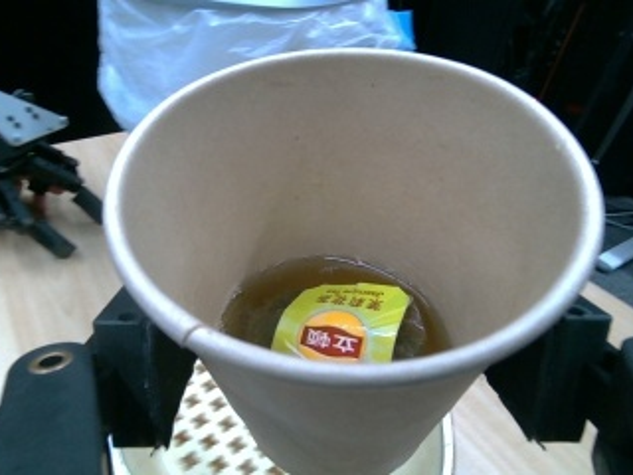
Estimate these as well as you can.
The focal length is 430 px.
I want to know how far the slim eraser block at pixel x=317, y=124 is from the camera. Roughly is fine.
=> There isn't a slim eraser block in this view.
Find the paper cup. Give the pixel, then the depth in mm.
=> x=349, y=248, 139 mm
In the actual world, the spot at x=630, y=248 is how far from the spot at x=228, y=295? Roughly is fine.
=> 1853 mm
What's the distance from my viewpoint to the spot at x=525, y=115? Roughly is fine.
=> 76 mm
